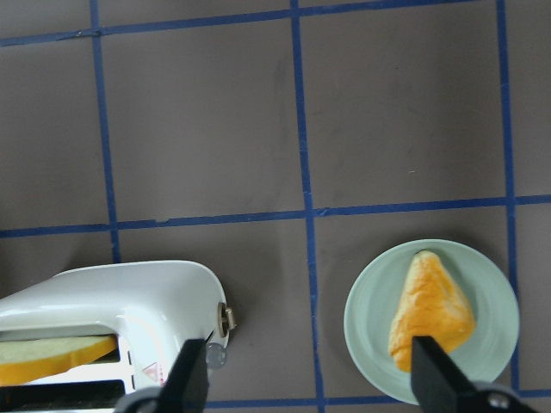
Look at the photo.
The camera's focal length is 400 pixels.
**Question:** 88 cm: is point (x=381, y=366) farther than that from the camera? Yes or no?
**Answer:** no

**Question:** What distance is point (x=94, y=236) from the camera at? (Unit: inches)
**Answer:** 19.8 in

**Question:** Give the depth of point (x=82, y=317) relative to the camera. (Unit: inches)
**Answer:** 13.4 in

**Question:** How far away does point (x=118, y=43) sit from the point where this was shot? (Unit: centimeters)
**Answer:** 48.3 cm

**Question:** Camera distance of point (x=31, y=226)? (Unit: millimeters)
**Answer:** 507 mm

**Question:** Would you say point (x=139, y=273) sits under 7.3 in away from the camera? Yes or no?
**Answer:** no

